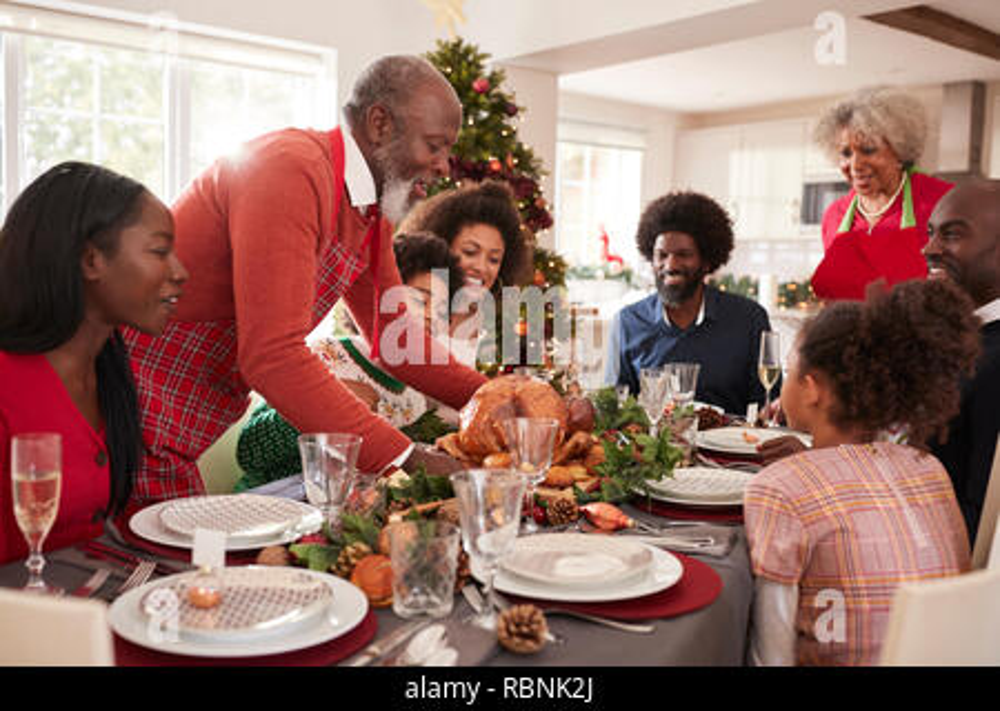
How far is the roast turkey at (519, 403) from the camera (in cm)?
153.0
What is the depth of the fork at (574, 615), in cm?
96.3
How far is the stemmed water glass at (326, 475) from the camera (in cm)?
120.8
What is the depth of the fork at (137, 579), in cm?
106.9
